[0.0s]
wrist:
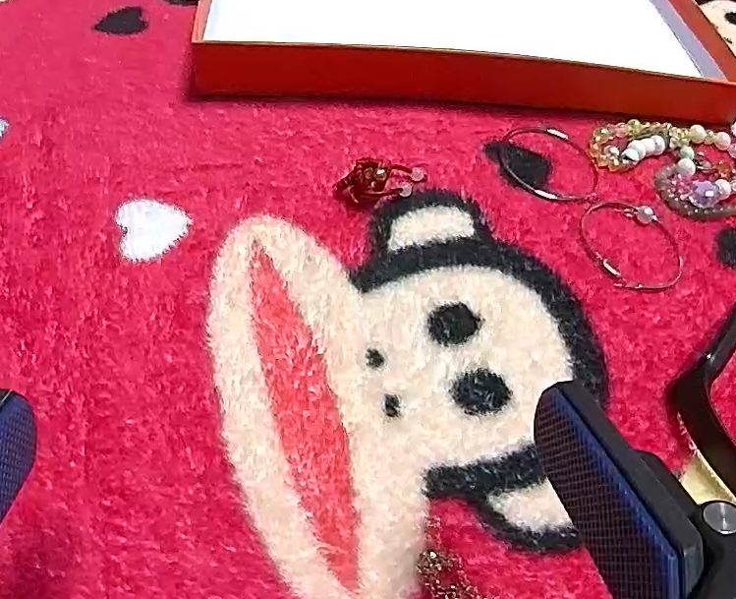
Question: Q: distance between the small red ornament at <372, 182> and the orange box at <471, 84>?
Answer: ~81 mm

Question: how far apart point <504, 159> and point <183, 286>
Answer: Straight line: 147 mm.

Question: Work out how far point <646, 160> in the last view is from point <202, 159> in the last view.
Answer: That's roughly 212 mm.

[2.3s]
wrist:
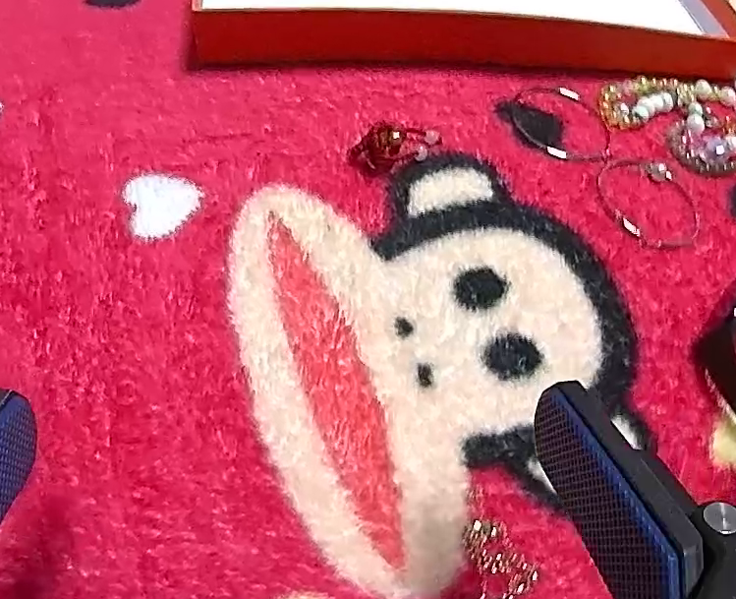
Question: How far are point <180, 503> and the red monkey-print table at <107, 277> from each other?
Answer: ~84 mm

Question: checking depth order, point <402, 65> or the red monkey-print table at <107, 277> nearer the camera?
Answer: That's the red monkey-print table at <107, 277>.

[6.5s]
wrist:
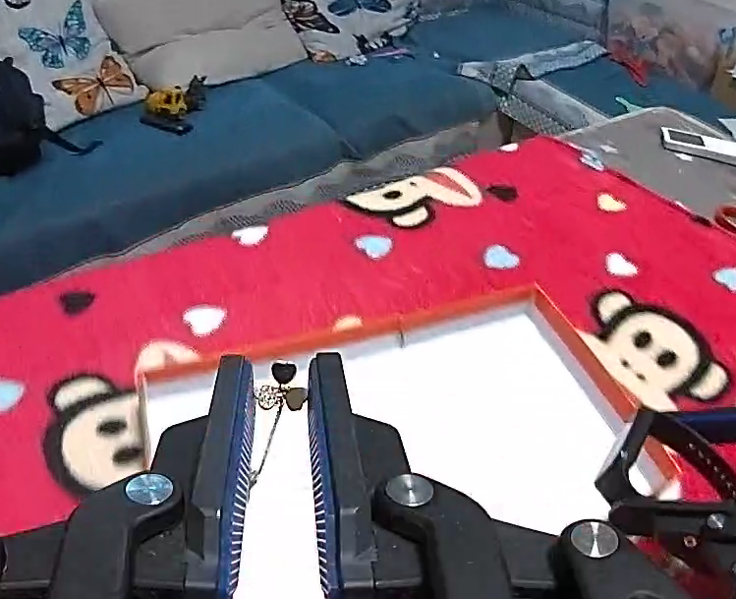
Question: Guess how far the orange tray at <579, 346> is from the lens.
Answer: It's 439 mm away.

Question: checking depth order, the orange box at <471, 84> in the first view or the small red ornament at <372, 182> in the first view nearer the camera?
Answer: It looks like the small red ornament is nearer.

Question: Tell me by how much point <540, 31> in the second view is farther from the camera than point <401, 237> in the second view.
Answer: Around 37 mm, I think.

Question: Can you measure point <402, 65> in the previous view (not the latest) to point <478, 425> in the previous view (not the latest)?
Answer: Roughly 167 mm in a straight line.

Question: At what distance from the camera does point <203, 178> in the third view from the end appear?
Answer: It's about 238 mm away.

